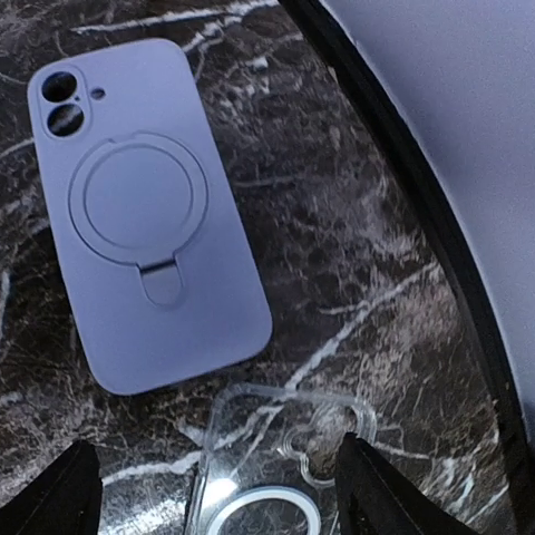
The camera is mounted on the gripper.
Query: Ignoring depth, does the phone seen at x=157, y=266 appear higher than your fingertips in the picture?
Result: Yes.
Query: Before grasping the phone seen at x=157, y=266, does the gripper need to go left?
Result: yes
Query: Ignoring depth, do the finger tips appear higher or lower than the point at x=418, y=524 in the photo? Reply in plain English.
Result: In the photo, the finger tips appear higher than the point at x=418, y=524.
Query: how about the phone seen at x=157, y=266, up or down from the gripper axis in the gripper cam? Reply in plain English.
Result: Pointing the TCP at the phone seen at x=157, y=266 means moving it in the image up.
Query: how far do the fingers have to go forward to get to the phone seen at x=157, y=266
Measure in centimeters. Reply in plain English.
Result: Along the tool axis, the phone seen at x=157, y=266 sits beyond the tool tip by 7.1cm.
